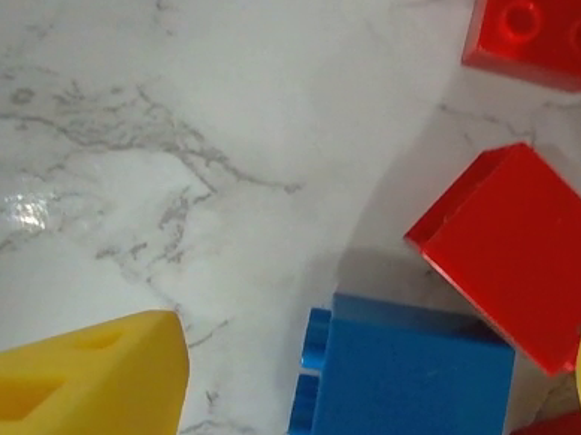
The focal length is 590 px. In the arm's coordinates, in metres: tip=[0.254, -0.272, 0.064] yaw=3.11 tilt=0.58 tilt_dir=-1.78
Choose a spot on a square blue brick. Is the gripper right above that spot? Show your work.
Square blue brick: at (409, 411)
Going straight down, the gripper lands at: (371, 314)
Error right in the image ≈ 0.009 m
Error up in the image ≈ -0.019 m
Image right, in the arm's axes = (cos(yaw), sin(yaw)) = (cos(3.11), sin(3.11)) = (-1.000, 0.032)
Image up, in the arm's axes = (-sin(yaw), cos(yaw)) = (-0.032, -1.000)
Move = error right * image right + error up * image up = 0.009 * (-1.000, 0.032) + (-0.019) * (-0.032, -1.000) = (-0.008, 0.019) m
New position = tip + move = (0.254, -0.272) + (-0.008, 0.019) = (0.246, -0.253) m
Distance to move = sqrt((-0.008)^2 + 0.019^2) = 0.021 m
Lined up (within 0.02 m)? 0.021 >= 0.02, so no
